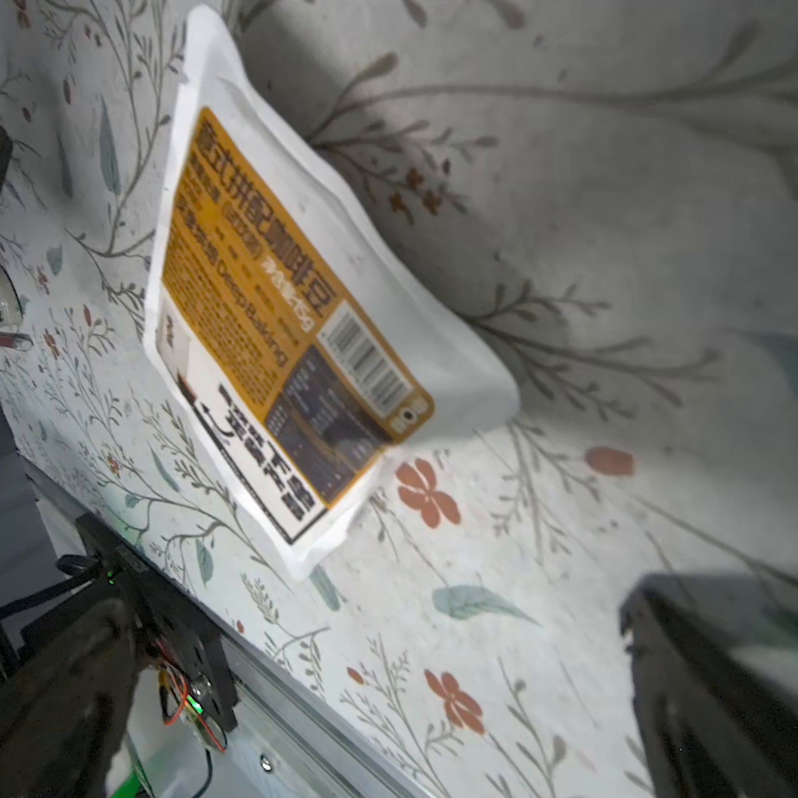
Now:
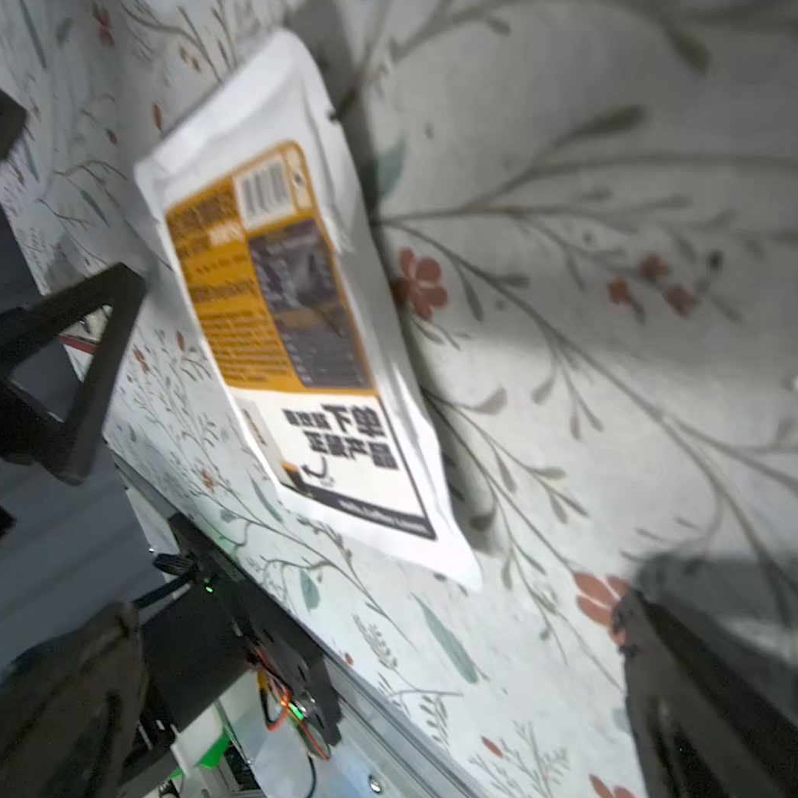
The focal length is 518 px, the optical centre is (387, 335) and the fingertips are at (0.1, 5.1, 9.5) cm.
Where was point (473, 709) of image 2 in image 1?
[338, 640]
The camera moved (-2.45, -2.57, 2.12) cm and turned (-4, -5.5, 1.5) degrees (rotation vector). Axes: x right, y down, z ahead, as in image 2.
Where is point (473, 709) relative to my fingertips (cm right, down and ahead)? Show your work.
In image 1: (338, 640)
Lens distortion: small
Corrected for the turn = (338, 640) rotated by (4, 5.5, -1.5) degrees = (396, 593)
Shift in y = 593 − 709 = -116 px
Pixels from centre = 593 − 335 = 258 px
Depth = (focal length × move down − pixels from centre × move ahead) ÷ shift = (518 × (-2.57) − 258 × 2.12) ÷ (-116) = (-1331.26 − 546.96) ÷ (-116) = -1878.22 ÷ (-116) = 16.2 cm
Right of the camera ≈ 2.7 cm
Down from the camera ≈ 11.0 cm
Offset = (right, down, depth) − fingertips = (2.7, 11.0, 16.2) − (0.1, 5.1, 9.5) = (2.6, 5.9, 6.7) cm
Would closing now pinch that exact spot? no
